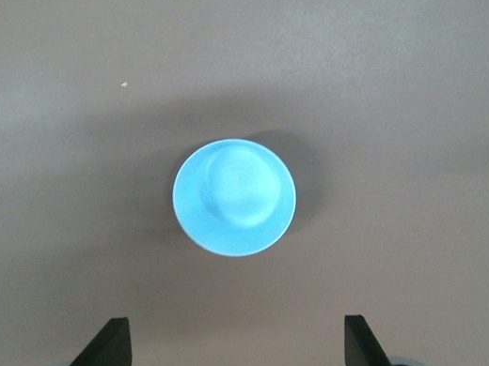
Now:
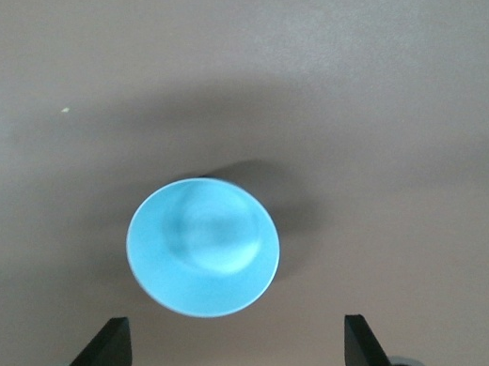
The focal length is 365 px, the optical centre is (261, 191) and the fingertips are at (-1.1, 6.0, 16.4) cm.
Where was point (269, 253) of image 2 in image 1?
[285, 209]
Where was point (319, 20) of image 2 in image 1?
[332, 17]
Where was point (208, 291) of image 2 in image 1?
[231, 238]
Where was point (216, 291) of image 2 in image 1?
[238, 238]
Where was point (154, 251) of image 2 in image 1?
[191, 203]
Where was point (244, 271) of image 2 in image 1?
[262, 224]
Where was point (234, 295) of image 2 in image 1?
[252, 241]
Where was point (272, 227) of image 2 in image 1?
[290, 184]
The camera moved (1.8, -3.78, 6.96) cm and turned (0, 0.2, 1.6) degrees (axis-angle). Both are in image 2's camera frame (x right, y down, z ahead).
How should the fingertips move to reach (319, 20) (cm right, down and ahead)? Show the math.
Match in image 1: (332, 17)
Lens distortion: small
With the camera's turn undone = (332, 17) rotated by (0, -0.2, -1.6) degrees = (326, 15)
Shift in x = 326 - 319 = 7 px, too small to triangulate
Depth by eye ≈ 27.6 cm
Right of the camera ≈ 4.4 cm
Down from the camera ≈ -13.1 cm
Offset = (right, down, depth) - fingertips = (4.4, -13.1, 27.6) - (-1.1, 6.0, 16.4) = (5.5, -19.1, 11.2) cm
Would closing now pinch that exact spot? no
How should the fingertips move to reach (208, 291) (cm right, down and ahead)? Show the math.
Match in image 1: (231, 238)
Lens distortion: small
With the camera's turn undone = (231, 238) rotated by (0, -0.2, -1.6) degrees = (231, 239)
Shift in y = 239 - 291 = -52 px
Pixels from centre = 239 - 191 = 48 px
Depth = (focal length * move down - pixels from centre * move ahead) / shift = (365 * (-3.78) - 48 * 6.96) / (-52) = (-1379.7 - 334.08) / (-52) = -1713.78 / (-52) = 33.0 cm
Right of the camera = (x - centre x) * depth / focal length = (208 - 261) * 33.0 / 365 = -4.8 cm
Down from the camera = (y - centre y) * depth / focal length = (291 - 191) * 33.0 / 365 = 9.0 cm
Offset = (right, down, depth) - fingertips = (-4.8, 9.0, 33.0) - (-1.1, 6.0, 16.4) = (-3.7, 3.0, 16.6) cm
Would closing now pinch that exact spot? no
